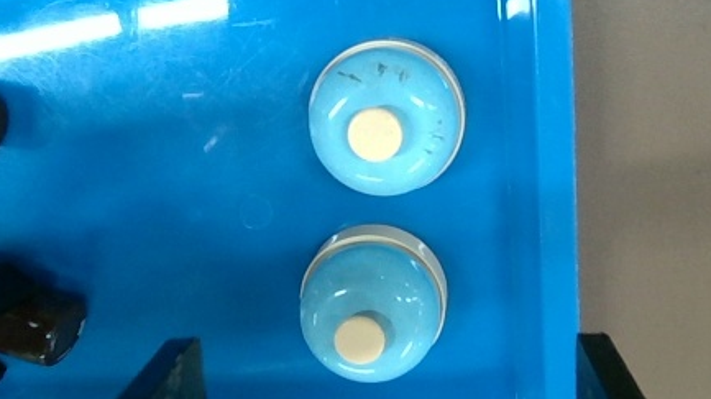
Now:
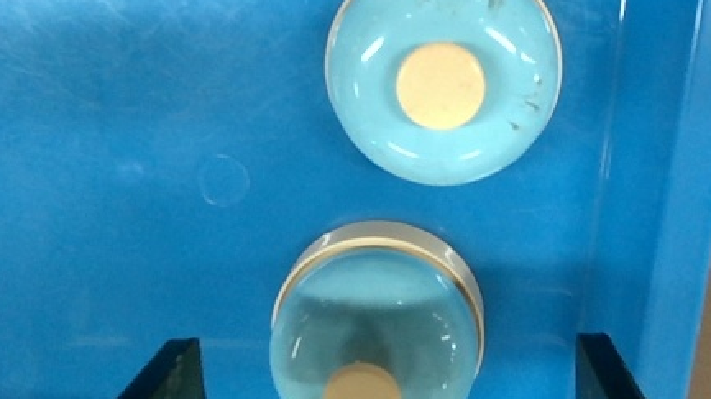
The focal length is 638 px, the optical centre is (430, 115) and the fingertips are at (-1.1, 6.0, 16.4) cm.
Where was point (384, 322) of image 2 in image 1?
[368, 290]
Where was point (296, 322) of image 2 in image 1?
[314, 299]
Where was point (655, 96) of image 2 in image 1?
[526, 116]
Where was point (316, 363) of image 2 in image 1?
[328, 323]
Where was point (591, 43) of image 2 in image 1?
[486, 84]
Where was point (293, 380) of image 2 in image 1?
[316, 336]
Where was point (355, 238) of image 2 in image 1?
[346, 239]
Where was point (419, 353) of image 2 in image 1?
[394, 307]
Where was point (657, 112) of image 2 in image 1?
[528, 126]
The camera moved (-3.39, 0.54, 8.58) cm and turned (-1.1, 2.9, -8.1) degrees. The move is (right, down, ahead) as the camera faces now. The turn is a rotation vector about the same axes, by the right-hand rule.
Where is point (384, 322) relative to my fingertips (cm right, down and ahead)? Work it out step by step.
Same point in image 1: (368, 290)
Lens distortion: small
Corrected for the turn = (368, 290) rotated by (1.1, -2.9, 8.1) degrees = (312, 265)
Disparity in x = 312 − 384 = -72 px
Pixels from centre = 312 − 430 = -118 px
Depth = (focal length × move right − pixels from centre × move ahead) ÷ disparity = (638 × (-3.39) − (-118) × 8.58) ÷ (-72) = (-2162.82 − (-1012.44)) ÷ (-72) = -1150.38 ÷ (-72) = 16.0 cm
Right of the camera = (x − centre x) × depth ÷ focal length = (384 − 430) × 16.0 ÷ 638 = -1.2 cm
Down from the camera = (y − centre y) × depth ÷ focal length = (322 − 115) × 16.0 ÷ 638 = 5.2 cm
Offset = (right, down, depth) − fingertips = (-1.2, 5.2, 16.0) − (-1.1, 6.0, 16.4) = (-0.1, -0.8, -0.4) cm
Between the fingers? yes
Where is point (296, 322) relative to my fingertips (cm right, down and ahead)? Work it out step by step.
Same point in image 1: (314, 299)
Lens distortion: small
Corrected for the turn = (314, 299) rotated by (1.1, -2.9, 8.1) degrees = (257, 267)
Disparity in y = 267 − 322 = -55 px
Pixels from centre = 267 − 115 = 152 px
Depth = (focal length × move down − pixels from centre × move ahead) ÷ disparity = (638 × 0.54 − 152 × 8.58) ÷ (-55) = (344.52 − 1304.16) ÷ (-55) = -959.64 ÷ (-55) = 17.4 cm
Right of the camera = (x − centre x) × depth ÷ focal length = (296 − 430) × 17.4 ÷ 638 = -3.7 cm
Down from the camera = (y − centre y) × depth ÷ focal length = (322 − 115) × 17.4 ÷ 638 = 5.6 cm
Offset = (right, down, depth) − fingertips = (-3.7, 5.6, 17.4) − (-1.1, 6.0, 16.4) = (-2.6, -0.4, 1.0) cm
Between the fingers? maybe
